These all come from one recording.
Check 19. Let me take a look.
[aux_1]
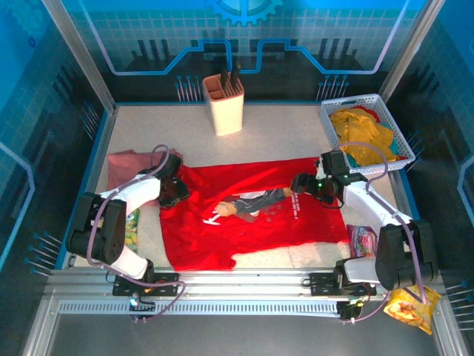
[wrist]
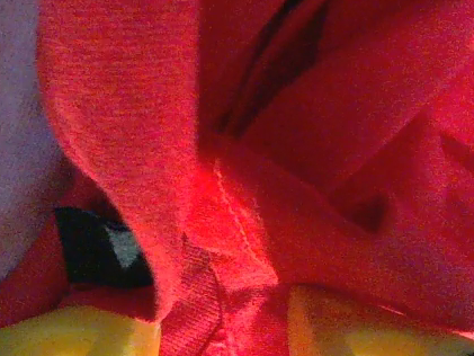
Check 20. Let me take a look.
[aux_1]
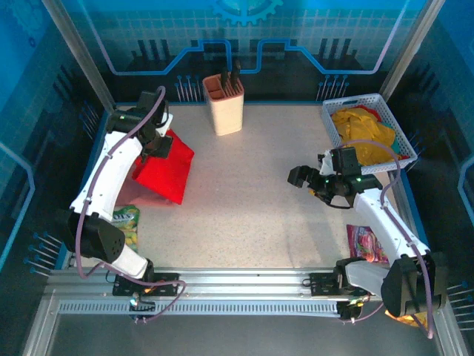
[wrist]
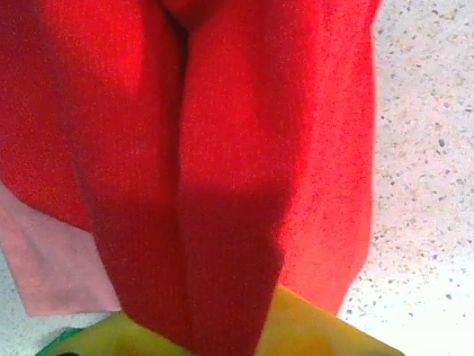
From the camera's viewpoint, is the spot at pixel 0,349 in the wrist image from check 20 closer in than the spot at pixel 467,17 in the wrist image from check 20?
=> No.
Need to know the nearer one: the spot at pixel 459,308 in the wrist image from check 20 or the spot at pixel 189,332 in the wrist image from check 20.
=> The spot at pixel 189,332 in the wrist image from check 20.
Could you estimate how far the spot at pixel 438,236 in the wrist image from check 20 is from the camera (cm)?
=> Approximately 30.6 centimeters.
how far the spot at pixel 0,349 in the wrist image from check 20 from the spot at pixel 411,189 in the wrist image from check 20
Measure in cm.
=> Approximately 37.0 centimeters.
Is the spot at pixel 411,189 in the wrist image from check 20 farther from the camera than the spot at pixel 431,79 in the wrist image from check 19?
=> Yes.
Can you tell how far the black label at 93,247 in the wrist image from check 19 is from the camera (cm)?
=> Approximately 7.8 centimeters.
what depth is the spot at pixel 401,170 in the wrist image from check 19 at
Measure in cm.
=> Approximately 8.2 centimeters.
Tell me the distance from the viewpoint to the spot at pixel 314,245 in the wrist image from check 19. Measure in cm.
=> Approximately 7.7 centimeters.
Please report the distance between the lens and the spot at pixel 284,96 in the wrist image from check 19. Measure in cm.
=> Approximately 7.3 centimeters.
